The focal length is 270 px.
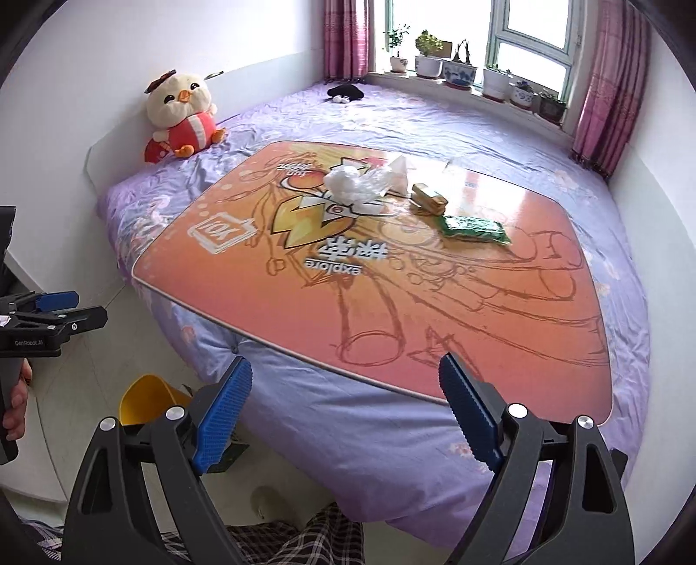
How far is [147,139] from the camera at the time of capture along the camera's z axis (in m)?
0.898

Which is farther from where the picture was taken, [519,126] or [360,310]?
[519,126]

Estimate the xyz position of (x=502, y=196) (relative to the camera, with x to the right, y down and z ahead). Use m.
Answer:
(0.235, -0.136, 0.341)

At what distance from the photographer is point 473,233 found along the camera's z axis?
0.875ft

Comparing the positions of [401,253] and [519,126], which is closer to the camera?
[401,253]

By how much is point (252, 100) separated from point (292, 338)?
5.547ft

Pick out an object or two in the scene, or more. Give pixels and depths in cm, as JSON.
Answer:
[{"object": "yellow bin", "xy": [146, 398], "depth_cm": 54.9}, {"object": "green wrapper", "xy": [476, 228], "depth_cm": 26.9}, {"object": "orange folding table", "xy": [305, 313], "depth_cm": 22.0}, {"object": "small gold box", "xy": [431, 198], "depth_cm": 29.2}, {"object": "plush chick", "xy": [183, 115], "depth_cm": 82.4}]

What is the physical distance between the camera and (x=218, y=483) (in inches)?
25.86

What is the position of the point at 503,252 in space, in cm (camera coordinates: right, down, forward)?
(17.5, -3.8, 26.3)

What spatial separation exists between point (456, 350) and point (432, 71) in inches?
75.66

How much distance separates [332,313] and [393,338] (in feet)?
0.175

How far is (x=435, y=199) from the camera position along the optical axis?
11.43 inches

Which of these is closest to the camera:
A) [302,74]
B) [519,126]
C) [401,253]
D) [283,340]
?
[283,340]

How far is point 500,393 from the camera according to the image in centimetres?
17.0

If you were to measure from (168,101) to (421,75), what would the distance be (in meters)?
1.563

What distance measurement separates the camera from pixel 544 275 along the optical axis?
241mm

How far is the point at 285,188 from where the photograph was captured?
34.5 centimetres

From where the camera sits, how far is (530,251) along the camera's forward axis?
266 millimetres
